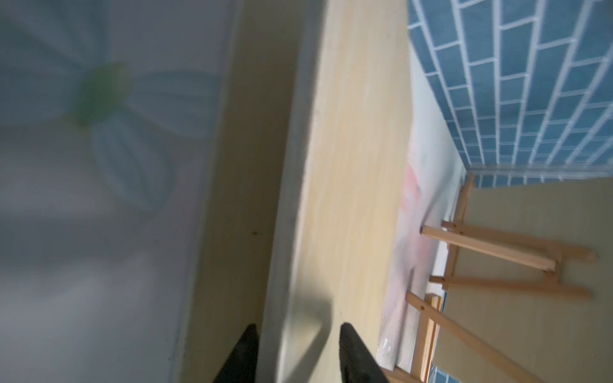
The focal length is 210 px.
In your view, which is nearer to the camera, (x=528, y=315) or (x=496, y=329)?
(x=528, y=315)

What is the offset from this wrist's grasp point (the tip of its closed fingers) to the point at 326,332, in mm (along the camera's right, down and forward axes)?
(12, 3, 2)

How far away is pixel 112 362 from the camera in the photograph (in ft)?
0.344

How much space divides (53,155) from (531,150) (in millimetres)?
998

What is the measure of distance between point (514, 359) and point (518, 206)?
29.6 cm

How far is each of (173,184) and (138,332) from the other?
74mm

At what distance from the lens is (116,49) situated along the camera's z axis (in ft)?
0.306

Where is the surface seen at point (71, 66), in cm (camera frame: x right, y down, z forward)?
(-9.0, -5.2, 8.5)

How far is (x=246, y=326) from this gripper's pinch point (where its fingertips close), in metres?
0.080

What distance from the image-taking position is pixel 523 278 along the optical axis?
44.2 centimetres

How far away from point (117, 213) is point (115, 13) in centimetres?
8.1

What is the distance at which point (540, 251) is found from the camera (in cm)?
42.7

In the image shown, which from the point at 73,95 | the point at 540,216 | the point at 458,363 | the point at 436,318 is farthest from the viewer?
the point at 458,363

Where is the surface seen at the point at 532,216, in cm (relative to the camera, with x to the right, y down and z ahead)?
(49.9, 2.2, 45.9)

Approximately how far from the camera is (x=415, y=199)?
0.420 m

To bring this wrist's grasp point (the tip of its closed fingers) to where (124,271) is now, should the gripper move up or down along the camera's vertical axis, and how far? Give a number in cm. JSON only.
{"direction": "up", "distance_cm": 2.1}

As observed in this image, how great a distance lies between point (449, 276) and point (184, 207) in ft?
2.169

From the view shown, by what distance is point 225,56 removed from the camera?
12.5 cm

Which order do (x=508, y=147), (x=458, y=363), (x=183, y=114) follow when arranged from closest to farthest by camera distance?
(x=183, y=114) → (x=458, y=363) → (x=508, y=147)

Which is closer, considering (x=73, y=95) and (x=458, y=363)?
(x=73, y=95)

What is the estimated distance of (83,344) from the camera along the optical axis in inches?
3.80

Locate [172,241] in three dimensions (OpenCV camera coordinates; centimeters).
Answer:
(-6.9, 1.9, 11.7)

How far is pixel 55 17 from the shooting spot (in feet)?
0.265

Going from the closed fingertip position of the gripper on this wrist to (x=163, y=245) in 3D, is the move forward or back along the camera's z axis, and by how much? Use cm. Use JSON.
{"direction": "forward", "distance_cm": 1.9}

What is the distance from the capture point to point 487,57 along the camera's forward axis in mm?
359

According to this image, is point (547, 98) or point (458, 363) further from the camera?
point (458, 363)

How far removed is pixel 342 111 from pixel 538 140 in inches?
33.10
